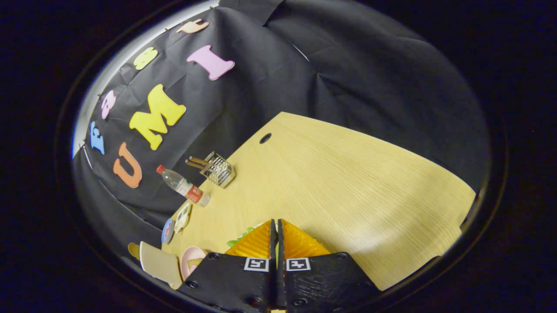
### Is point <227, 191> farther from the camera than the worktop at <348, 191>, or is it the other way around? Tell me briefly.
That would be point <227, 191>.

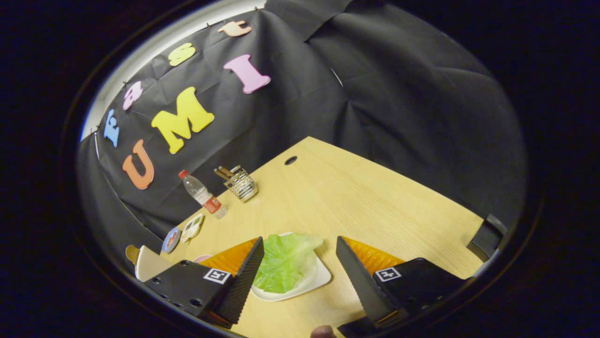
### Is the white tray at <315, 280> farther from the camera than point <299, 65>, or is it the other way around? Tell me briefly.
That would be point <299, 65>.

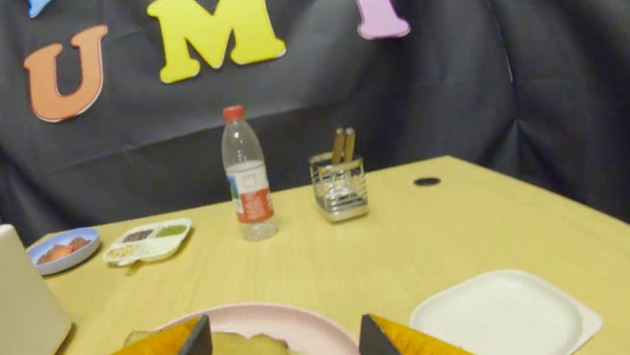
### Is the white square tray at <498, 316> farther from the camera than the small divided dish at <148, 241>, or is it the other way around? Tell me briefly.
That would be the small divided dish.

